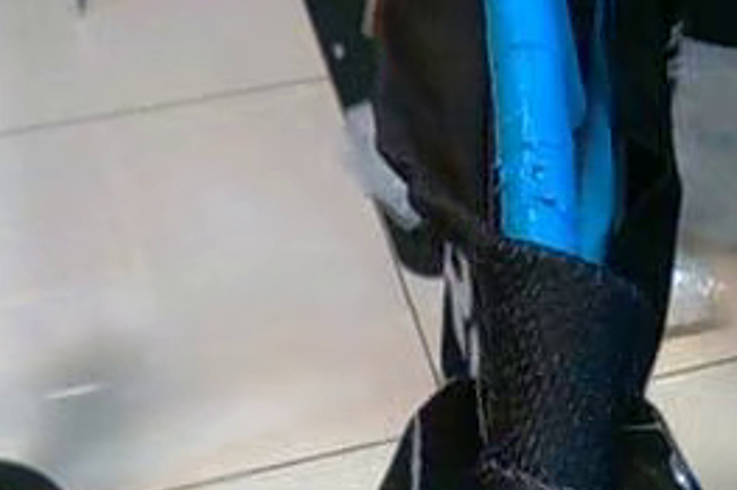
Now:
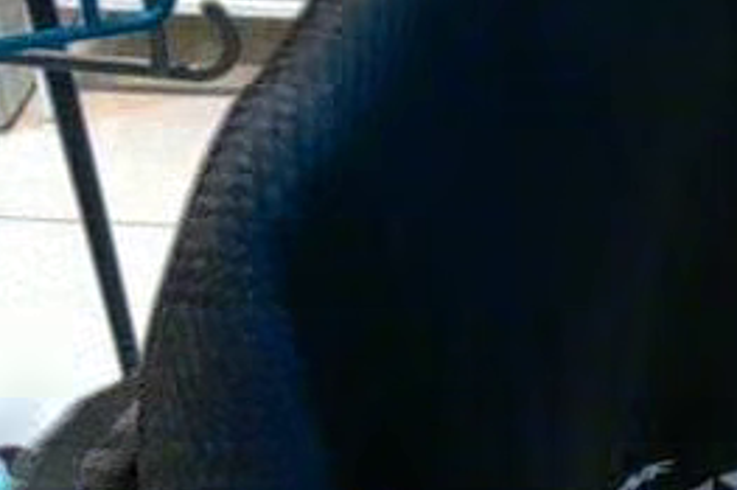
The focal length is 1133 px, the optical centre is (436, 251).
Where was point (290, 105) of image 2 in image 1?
moved
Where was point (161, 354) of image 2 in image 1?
on the gripper
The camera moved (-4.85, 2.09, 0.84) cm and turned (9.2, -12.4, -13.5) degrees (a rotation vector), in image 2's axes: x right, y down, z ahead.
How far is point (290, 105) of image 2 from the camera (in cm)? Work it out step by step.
In image 1: it moved, so can't triangulate
Estimated depth ~ 7.2 cm
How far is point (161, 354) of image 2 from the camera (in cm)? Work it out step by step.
In image 1: it moves with the camera, so can't triangulate
Estimated depth ~ 6.9 cm
